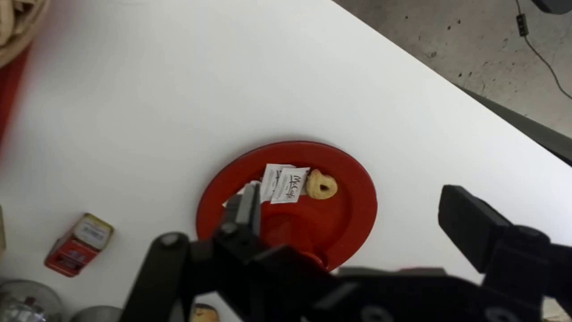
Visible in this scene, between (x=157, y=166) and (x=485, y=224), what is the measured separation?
0.380m

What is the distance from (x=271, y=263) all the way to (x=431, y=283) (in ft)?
0.151

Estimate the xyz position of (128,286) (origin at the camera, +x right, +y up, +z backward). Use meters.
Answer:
(-0.247, -0.193, -0.509)

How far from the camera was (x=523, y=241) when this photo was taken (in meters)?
0.112

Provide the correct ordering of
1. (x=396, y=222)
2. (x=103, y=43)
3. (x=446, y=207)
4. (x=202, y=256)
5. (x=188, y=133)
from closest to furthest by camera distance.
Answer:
1. (x=202, y=256)
2. (x=446, y=207)
3. (x=103, y=43)
4. (x=188, y=133)
5. (x=396, y=222)

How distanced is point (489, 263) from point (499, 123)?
0.437 meters

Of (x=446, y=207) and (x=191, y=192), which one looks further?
(x=191, y=192)

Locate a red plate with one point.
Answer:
(363, 196)

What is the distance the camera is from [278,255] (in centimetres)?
9.6

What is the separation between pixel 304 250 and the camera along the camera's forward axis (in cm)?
43.8

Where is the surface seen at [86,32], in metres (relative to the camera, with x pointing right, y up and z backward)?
(-0.207, 0.133, -0.338)

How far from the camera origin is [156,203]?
446 mm

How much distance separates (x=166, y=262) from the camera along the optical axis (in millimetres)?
98

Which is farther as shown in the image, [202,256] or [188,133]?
[188,133]

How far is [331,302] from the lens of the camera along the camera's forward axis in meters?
0.076

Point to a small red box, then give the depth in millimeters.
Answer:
[78,246], 414 millimeters

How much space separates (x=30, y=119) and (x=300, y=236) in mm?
354

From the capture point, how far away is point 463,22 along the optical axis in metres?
1.590

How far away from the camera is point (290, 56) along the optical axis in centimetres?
37.6
